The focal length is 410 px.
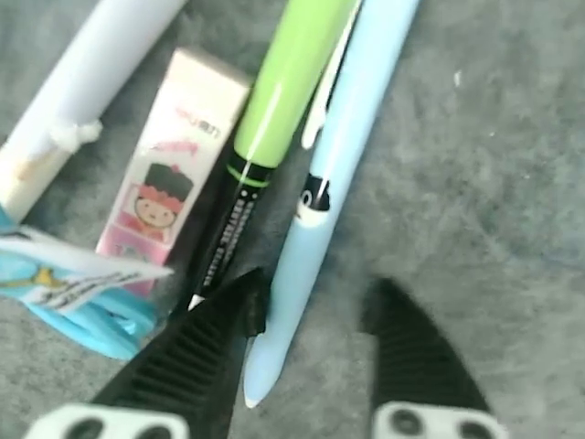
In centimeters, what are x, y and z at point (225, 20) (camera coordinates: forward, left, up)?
(9.0, 1.7, 4.3)

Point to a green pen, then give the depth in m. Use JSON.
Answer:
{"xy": [284, 82], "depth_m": 0.086}

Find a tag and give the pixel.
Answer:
(74, 269)

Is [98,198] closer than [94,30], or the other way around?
[94,30]

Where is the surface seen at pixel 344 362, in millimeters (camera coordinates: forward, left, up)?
(129, -13, -45)

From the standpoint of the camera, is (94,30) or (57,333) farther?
(57,333)

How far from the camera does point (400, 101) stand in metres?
0.096

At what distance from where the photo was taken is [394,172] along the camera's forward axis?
0.338 ft

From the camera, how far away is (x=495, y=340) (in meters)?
0.125

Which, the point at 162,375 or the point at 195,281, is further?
the point at 195,281

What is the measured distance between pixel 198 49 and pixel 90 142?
1.42 inches

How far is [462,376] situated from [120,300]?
0.080m

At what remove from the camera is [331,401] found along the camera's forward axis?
0.135m

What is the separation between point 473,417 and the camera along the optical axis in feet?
0.248

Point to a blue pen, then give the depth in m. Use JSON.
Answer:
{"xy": [338, 165], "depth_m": 0.097}

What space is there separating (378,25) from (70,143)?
73mm

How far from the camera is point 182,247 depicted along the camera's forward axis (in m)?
0.113

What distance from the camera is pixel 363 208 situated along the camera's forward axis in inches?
4.22

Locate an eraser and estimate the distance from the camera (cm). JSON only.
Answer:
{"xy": [169, 175], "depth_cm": 8.9}

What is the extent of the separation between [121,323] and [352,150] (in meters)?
0.073

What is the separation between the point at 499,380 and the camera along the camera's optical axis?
0.131 meters
